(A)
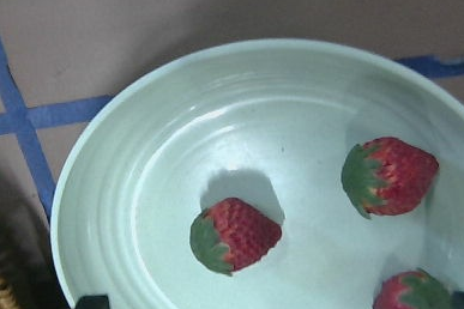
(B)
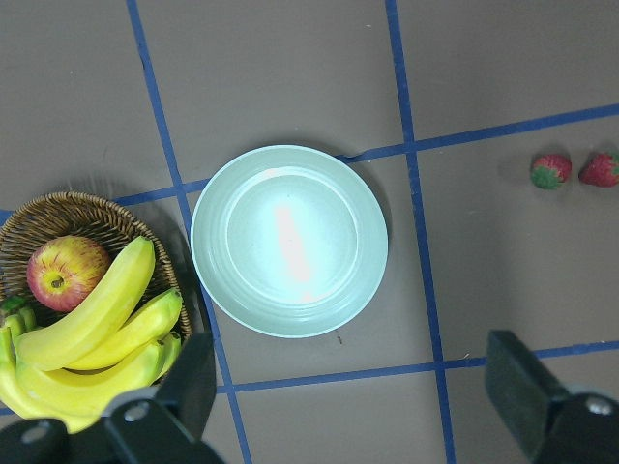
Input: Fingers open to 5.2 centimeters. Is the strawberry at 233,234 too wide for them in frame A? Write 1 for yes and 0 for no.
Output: 0
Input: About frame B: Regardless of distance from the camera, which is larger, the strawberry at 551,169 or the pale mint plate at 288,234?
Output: the pale mint plate
